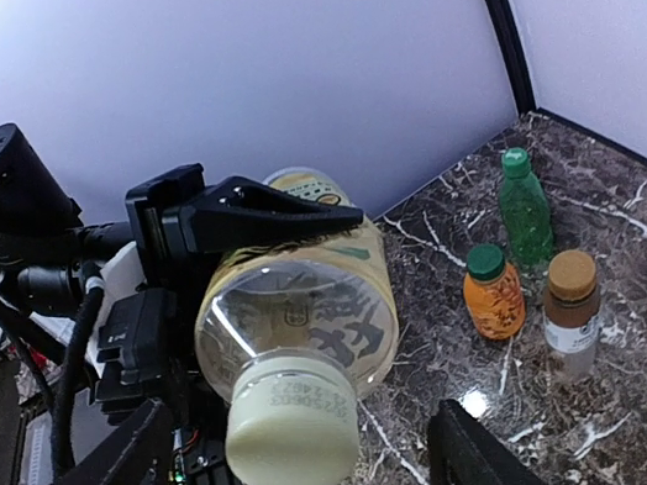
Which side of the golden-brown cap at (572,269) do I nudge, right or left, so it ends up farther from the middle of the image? left
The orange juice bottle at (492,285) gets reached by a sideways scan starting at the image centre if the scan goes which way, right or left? right
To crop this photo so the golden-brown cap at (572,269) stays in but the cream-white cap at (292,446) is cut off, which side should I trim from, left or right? left
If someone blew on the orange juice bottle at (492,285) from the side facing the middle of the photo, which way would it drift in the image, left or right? right
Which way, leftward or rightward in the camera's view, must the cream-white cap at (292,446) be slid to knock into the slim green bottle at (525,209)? rightward
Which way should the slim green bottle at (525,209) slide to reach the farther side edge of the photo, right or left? left
